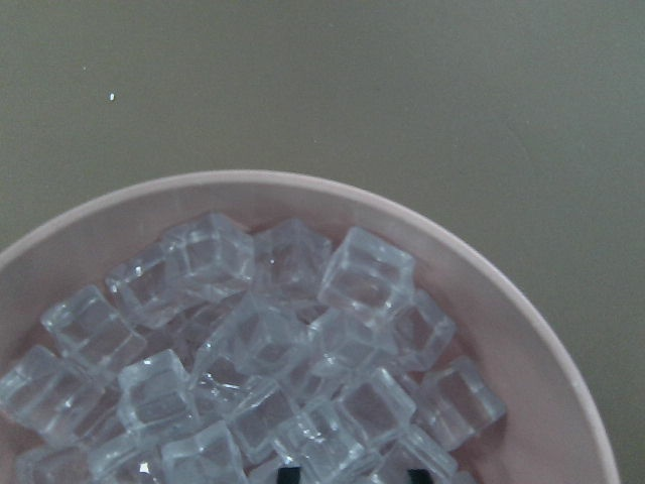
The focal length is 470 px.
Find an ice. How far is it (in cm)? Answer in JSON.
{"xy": [93, 337], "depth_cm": 15.6}
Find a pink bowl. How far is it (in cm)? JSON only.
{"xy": [549, 439], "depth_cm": 14.4}
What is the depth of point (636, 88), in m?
0.234
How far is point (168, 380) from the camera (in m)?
0.167
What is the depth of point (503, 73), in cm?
23.2
